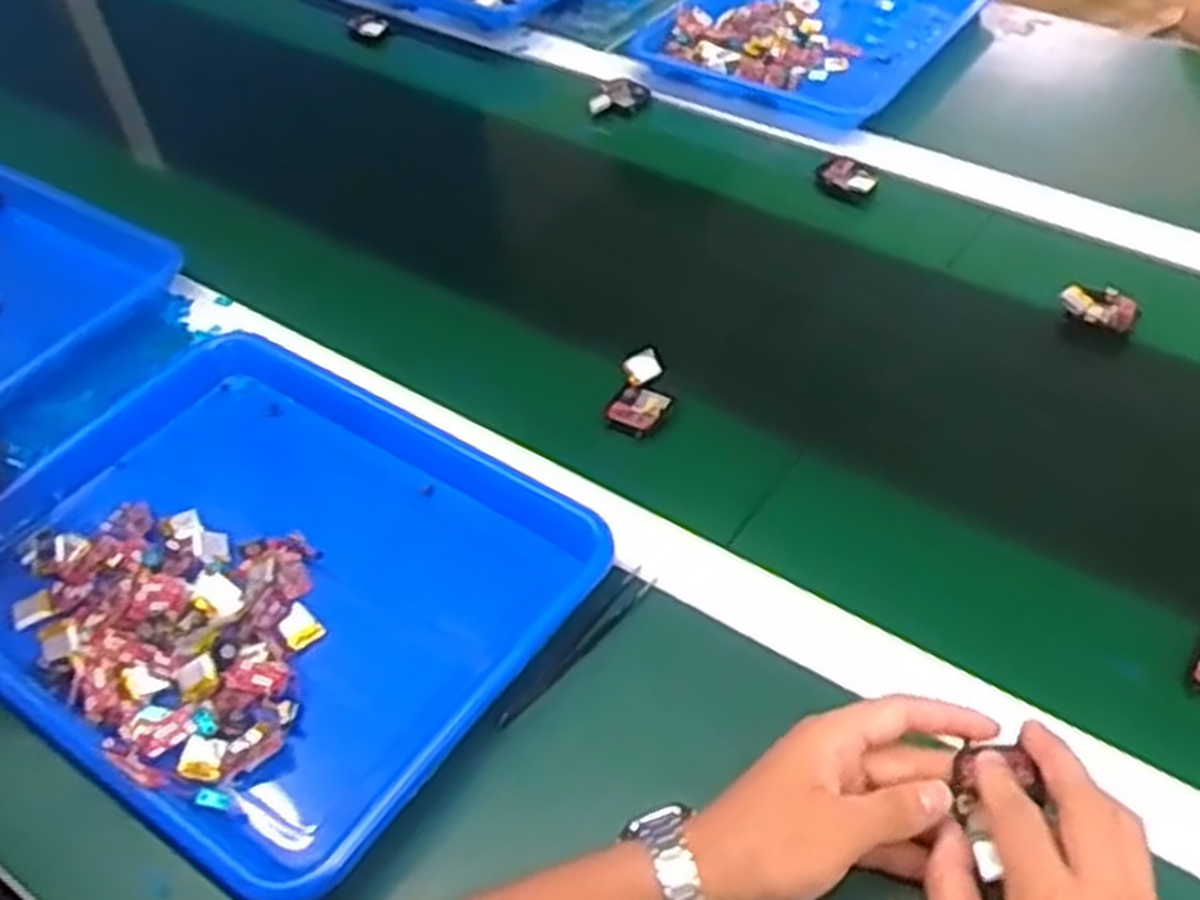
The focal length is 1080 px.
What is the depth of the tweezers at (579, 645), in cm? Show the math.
Edge pixels: (640, 572), (493, 724)
Physical span parallel to the image plane ≈ 11.4 cm
Apparent span = sqrt((640 - 493)^2 + (724 - 572)^2) = 211 px
Distance = focal length * physical span / apparent span = 1080 * 11.4 / 211 = 58.4 cm
